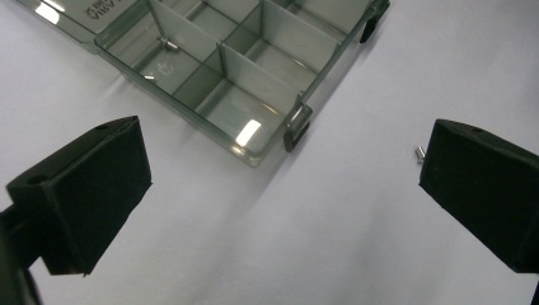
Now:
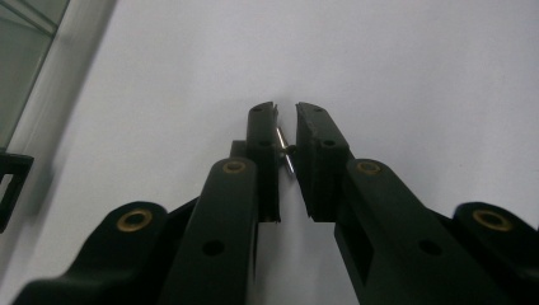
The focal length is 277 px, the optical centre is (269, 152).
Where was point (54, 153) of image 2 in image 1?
[310, 125]
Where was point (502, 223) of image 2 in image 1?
on the gripper
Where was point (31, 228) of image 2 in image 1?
[293, 156]
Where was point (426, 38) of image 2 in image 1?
[497, 127]
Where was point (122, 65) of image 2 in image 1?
[349, 97]
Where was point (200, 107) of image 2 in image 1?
[381, 126]
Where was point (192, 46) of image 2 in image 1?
[382, 98]
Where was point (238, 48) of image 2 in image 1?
[403, 105]
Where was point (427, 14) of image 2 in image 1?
[499, 116]
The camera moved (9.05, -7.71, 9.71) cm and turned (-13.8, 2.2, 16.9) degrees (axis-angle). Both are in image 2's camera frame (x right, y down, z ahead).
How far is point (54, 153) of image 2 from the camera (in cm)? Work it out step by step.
Same point in image 1: (310, 125)
Lens distortion: small
Without the rotation = (310, 125) rotated by (13.8, -2.2, -16.9) degrees = (281, 46)
Disparity in x = 281 - 54 = 227 px
Pixels from centre = 281 - 269 = 12 px
Depth = (focal length * move right - pixels from centre * move ahead) / disparity = (277 * 9.05 - 12 * 9.71) / 227 = (2506.85 - 116.52) / 227 = 2390.33 / 227 = 10.5 cm
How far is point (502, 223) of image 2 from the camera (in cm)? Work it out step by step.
Same point in image 1: it moves with the camera, so can't triangulate
Depth by eye: about 6.0 cm
